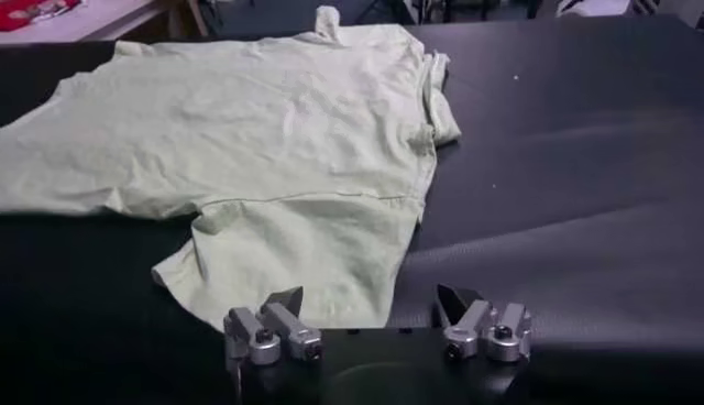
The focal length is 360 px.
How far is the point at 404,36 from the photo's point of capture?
22.44 inches

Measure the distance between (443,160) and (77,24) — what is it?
0.99 meters

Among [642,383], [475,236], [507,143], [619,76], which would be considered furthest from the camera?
[619,76]

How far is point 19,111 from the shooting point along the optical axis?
50.1cm

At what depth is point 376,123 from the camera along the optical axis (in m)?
0.40

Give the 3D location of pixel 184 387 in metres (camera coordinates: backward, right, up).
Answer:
(-0.219, -0.103, -0.109)

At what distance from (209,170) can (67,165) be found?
0.16 metres

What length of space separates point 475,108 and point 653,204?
19.5cm

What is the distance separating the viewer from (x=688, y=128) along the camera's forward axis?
13.80 inches

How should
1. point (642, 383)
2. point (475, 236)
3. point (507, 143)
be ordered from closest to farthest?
point (642, 383), point (475, 236), point (507, 143)

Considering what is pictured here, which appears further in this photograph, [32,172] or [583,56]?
[583,56]

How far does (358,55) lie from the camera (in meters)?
0.53

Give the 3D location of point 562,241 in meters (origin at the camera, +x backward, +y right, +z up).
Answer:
(-0.267, 0.154, -0.024)

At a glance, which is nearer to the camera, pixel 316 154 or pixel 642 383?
pixel 642 383

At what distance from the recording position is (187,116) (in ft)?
1.45

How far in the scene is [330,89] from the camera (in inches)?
18.13

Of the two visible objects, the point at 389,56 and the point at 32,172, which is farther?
the point at 389,56

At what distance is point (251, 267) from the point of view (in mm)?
269

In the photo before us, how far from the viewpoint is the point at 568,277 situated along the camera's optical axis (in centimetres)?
24.5

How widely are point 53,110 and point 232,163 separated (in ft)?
1.09

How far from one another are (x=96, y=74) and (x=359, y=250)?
1.812 ft

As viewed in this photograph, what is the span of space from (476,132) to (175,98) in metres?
0.39

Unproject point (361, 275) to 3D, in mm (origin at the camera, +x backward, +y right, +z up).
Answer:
(-256, 5, -47)
